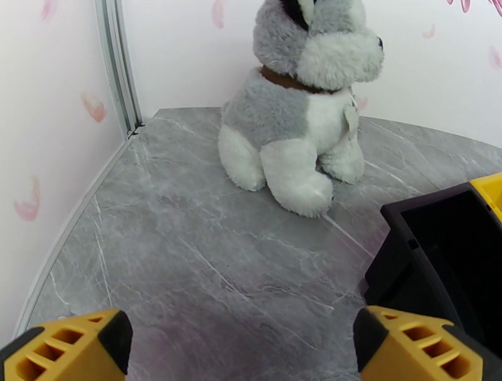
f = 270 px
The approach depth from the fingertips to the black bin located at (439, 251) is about 9 centimetres.
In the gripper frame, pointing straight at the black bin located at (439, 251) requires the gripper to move down.
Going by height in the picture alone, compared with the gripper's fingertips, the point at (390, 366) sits lower.
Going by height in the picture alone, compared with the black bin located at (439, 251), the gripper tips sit lower.
